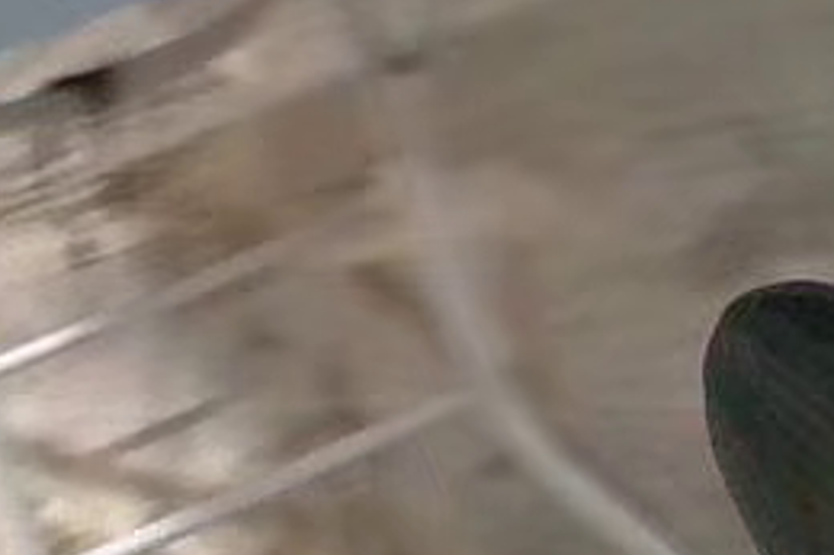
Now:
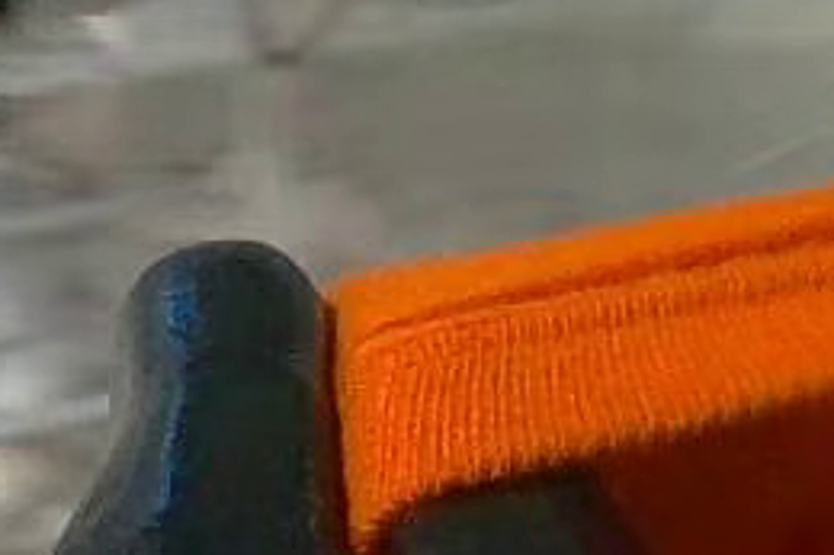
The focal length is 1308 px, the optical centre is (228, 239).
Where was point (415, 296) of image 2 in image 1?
moved
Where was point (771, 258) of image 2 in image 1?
moved
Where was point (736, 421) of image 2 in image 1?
on the gripper
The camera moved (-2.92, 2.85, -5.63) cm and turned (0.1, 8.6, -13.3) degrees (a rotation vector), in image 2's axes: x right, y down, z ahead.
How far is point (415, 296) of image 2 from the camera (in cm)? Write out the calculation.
Match in image 1: it moved, so can't triangulate
Estimated depth: about 7.5 cm
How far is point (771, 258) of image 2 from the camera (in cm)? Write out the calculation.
Match in image 1: it moved, so can't triangulate
Estimated depth: about 7.3 cm
